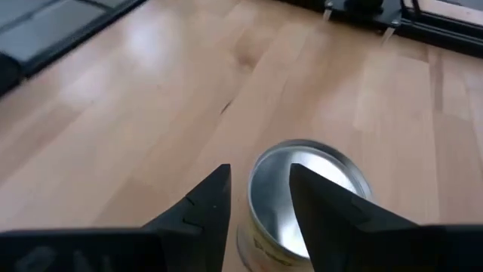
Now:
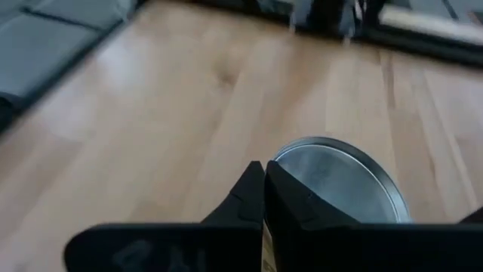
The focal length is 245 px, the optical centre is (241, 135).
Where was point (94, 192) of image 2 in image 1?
[84, 163]
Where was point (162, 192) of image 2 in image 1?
[156, 172]
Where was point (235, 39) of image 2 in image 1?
[261, 23]
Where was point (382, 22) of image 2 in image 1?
[434, 15]
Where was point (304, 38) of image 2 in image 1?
[339, 27]
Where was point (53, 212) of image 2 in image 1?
[38, 179]
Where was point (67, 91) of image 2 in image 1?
[79, 59]
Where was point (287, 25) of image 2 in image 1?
[321, 11]
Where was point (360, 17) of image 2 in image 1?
[408, 7]
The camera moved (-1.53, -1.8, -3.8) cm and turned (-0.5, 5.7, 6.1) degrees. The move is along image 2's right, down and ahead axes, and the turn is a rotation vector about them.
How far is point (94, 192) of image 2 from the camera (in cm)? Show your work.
In image 1: (84, 163)
Lens distortion: small
Without the rotation = (84, 163) rotated by (0.5, -5.7, -6.1) degrees = (52, 182)
Shift in x = 52 - 94 = -42 px
Pixels from centre = 52 - 241 = -189 px
Depth = (focal length · move right - pixels from centre · move ahead) / shift = (245 · (-1.53) - (-189) · (-3.8)) / (-42) = (-374.85 - 718.2) / (-42) = -1093.05 / (-42) = 26.0 cm
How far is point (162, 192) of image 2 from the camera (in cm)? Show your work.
In image 1: (156, 172)
Lens distortion: small
Without the rotation = (156, 172) rotated by (0.5, -5.7, -6.1) degrees = (132, 182)
Shift in x = 132 - 162 = -30 px
Pixels from centre = 132 - 241 = -109 px
Depth = (focal length · move right - pixels from centre · move ahead) / shift = (245 · (-1.53) - (-109) · (-3.8)) / (-30) = (-374.85 - 414.2) / (-30) = -789.05 / (-30) = 26.3 cm
